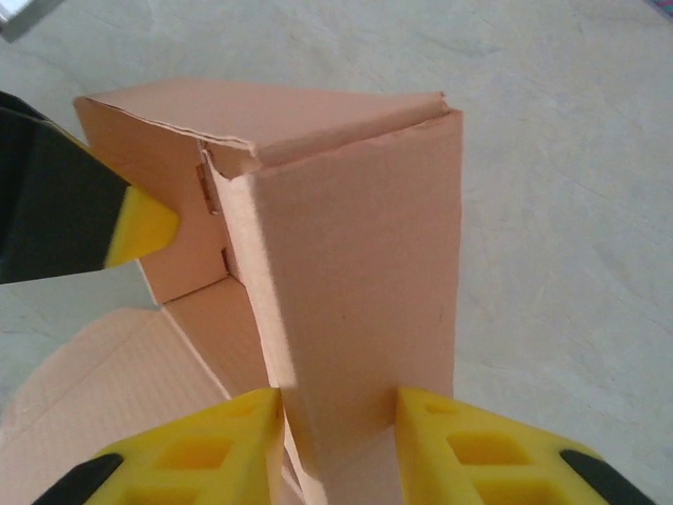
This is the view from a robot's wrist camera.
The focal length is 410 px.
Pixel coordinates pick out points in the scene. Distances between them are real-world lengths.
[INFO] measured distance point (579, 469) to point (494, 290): 8 in.
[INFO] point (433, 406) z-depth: 3 in.
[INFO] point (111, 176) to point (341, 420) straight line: 5 in.
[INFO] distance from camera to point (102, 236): 6 in.
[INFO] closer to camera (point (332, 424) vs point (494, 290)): Point (332, 424).
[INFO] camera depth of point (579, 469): 2 in.
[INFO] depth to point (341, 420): 3 in.
